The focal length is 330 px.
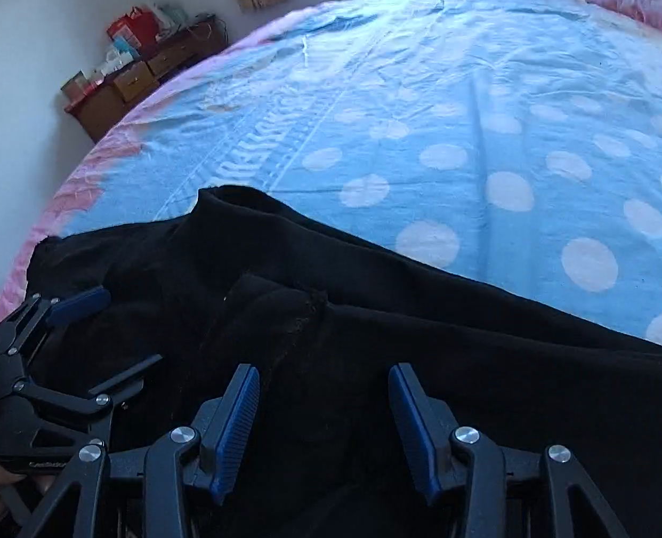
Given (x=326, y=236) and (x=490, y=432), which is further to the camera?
(x=326, y=236)

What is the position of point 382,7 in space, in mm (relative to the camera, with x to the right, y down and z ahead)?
(140, -687, 649)

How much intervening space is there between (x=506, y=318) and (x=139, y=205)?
0.344 metres

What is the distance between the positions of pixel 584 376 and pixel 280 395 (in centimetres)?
11.2

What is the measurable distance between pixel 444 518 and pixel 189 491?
8.0cm

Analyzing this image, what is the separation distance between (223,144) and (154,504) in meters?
0.332

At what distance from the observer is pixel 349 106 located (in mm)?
283

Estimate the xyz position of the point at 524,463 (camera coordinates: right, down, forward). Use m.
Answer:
(0.052, 0.050, 0.064)

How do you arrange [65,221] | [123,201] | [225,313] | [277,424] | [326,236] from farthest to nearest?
1. [65,221]
2. [123,201]
3. [326,236]
4. [225,313]
5. [277,424]

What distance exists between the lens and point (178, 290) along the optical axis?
175mm

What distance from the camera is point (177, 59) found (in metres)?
1.671

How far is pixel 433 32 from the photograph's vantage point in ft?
1.256

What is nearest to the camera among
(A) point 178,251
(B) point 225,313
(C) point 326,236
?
(B) point 225,313

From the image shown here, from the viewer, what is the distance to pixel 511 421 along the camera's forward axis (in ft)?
0.288

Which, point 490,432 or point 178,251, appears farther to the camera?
point 178,251

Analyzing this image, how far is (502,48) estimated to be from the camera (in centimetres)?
28.8

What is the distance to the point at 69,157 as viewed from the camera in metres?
1.550

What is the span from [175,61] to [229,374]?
7.548 ft

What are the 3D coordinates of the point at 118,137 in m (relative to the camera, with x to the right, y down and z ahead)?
(-0.407, -0.261, 0.499)

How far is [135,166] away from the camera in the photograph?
1.300ft

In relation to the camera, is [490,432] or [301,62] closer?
[490,432]

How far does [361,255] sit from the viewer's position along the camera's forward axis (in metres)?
0.149

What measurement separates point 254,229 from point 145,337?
0.306 ft
